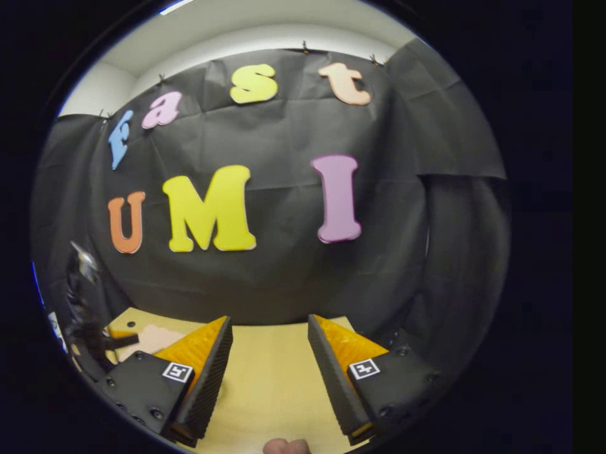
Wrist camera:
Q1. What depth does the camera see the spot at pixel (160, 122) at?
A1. 0.622 meters

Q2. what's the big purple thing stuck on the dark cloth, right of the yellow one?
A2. a letter i

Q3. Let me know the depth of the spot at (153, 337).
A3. 0.490 meters

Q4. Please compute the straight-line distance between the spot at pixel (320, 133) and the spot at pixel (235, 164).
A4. 0.329 meters

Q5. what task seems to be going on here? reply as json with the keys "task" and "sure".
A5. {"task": "showing or testing a gripper in front of a cloth with colourful letters", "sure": false}

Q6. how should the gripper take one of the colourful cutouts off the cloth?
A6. pinch it gently by its edges and ease it away slowly so neither it nor the cloth gets pulled or bent.

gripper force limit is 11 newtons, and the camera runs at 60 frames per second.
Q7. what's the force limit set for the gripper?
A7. the gripper's force limit is 11 newtons.

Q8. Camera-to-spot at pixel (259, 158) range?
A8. 0.630 meters

